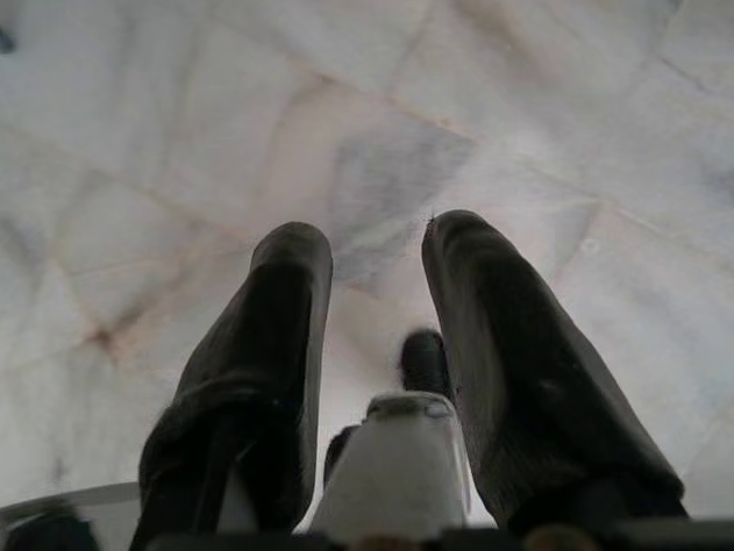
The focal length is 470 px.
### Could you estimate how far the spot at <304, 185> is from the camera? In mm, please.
It's 627 mm away.

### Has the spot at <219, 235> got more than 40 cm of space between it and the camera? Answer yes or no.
yes

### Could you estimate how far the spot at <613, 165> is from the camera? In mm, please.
600 mm from the camera.

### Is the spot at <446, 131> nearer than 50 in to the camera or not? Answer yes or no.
yes

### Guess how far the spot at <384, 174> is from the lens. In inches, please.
The spot at <384, 174> sits about 24.3 in away.

